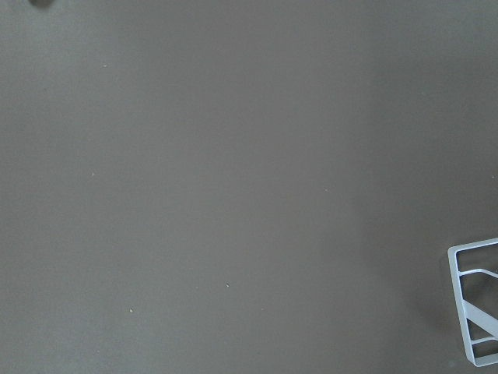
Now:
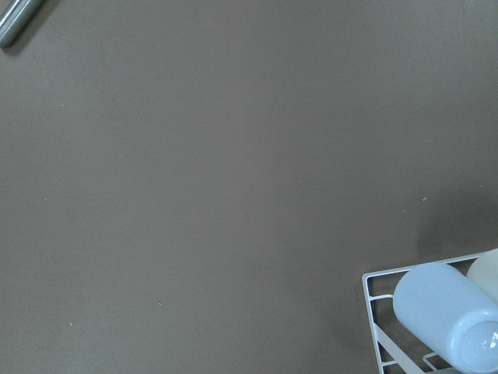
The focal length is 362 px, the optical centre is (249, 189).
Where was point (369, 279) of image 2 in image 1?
[458, 253]
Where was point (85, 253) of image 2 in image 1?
[142, 233]
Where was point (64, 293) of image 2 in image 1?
[121, 277]
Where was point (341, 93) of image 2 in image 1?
[426, 43]
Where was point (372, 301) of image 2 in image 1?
[461, 277]
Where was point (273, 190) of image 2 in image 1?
[350, 157]
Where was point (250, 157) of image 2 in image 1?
[324, 120]
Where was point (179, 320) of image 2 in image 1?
[249, 302]
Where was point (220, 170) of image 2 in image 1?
[290, 136]
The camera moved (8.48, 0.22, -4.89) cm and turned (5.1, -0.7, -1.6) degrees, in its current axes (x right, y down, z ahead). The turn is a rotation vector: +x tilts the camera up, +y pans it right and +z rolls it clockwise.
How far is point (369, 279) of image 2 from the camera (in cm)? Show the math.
In image 1: (458, 253)
Lens distortion: small
With the camera's turn undone = (458, 253) rotated by (-5.1, 0.7, 1.6) degrees = (466, 294)
Parallax in x = 466 - 369 = 97 px
Pixels from centre = 466 - 249 = 217 px
Depth = (focal length × move right - pixels from centre × move ahead) / parallax = (362 × 8.48 - 217 × (-4.89)) / 97 = (3069.76 - (-1061.13)) / 97 = 4130.89 / 97 = 42.6 cm
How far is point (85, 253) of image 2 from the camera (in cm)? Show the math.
In image 1: (142, 233)
Lens distortion: small
With the camera's turn undone = (142, 233) rotated by (-5.1, 0.7, 1.6) degrees = (144, 263)
Parallax in x = 144 - 85 = 59 px
Pixels from centre = 144 - 249 = -105 px
Depth = (focal length × move right - pixels from centre × move ahead) / parallax = (362 × 8.48 - (-105) × (-4.89)) / 59 = (3069.76 - 513.45) / 59 = 2556.31 / 59 = 43.3 cm
